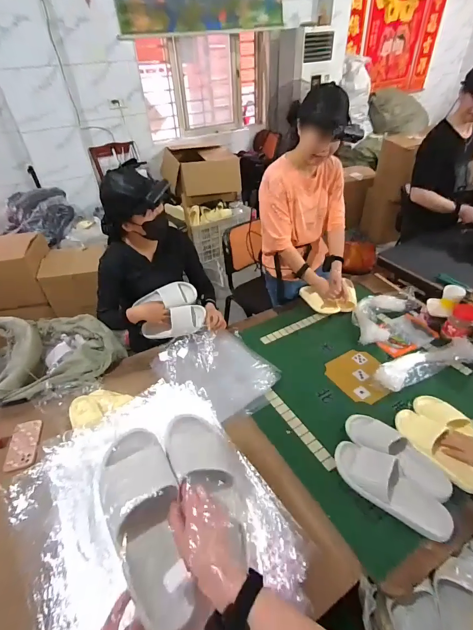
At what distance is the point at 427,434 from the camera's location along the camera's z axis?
0.955 meters

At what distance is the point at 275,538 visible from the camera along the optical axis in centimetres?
52.8

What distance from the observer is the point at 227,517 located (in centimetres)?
47.2

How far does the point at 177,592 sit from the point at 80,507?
0.228m

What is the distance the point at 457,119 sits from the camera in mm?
1787

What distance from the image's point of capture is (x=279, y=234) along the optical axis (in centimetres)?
137.7

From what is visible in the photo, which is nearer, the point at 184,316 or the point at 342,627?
the point at 342,627

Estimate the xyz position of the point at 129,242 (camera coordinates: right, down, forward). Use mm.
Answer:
(-416, -281, 1237)

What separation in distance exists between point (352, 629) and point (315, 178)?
4.798 feet

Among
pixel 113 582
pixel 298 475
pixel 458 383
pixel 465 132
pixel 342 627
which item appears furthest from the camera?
pixel 465 132

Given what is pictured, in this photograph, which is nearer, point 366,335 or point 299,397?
point 299,397

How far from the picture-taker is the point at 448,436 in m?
0.936

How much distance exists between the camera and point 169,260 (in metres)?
1.351

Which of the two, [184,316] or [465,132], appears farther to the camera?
[465,132]

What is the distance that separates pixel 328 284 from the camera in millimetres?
1421

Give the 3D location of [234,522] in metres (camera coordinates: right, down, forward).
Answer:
(-0.003, 0.314, 0.472)

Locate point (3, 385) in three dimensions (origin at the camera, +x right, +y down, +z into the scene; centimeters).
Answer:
(-82.0, 24.8, 110.2)

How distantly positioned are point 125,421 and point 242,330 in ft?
2.690

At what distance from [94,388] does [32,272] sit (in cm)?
139.9

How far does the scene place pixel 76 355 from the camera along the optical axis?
4.031ft

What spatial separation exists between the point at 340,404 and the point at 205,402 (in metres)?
0.559

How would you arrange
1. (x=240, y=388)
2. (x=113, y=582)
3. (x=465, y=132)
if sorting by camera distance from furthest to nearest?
(x=465, y=132) > (x=240, y=388) > (x=113, y=582)

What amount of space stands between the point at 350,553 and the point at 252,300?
5.199 ft
